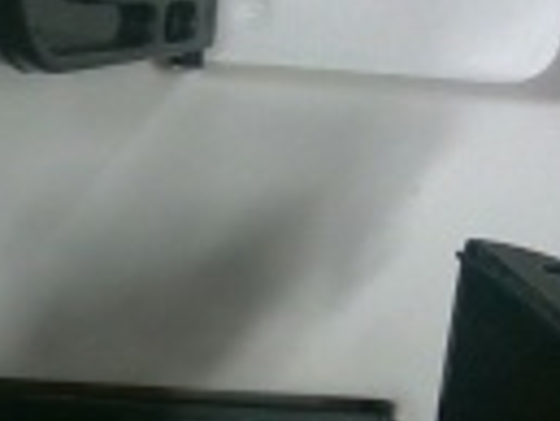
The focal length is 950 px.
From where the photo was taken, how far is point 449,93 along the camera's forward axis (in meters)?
0.13

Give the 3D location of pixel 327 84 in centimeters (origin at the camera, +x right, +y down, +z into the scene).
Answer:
(0.6, -1.6, 12.7)

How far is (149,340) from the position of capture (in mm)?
130

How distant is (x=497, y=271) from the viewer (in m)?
0.10

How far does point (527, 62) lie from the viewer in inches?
5.27

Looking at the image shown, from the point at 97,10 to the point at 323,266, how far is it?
0.176 feet

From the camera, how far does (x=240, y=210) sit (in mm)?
128

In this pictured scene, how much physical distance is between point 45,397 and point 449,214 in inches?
2.39

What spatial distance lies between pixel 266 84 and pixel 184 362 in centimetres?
4.0

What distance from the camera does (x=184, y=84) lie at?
0.400 ft

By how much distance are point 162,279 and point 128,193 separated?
13mm

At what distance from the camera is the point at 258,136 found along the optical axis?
126mm

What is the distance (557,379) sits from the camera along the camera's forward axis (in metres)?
0.09

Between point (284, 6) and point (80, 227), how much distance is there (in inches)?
1.53

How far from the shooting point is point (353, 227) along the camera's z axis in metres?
0.13

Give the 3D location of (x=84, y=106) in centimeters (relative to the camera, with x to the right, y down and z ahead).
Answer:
(-2.5, -1.3, 12.0)

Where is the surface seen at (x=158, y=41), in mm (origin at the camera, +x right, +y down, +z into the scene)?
(-14, -19, 105)

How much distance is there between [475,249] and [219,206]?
0.121 ft
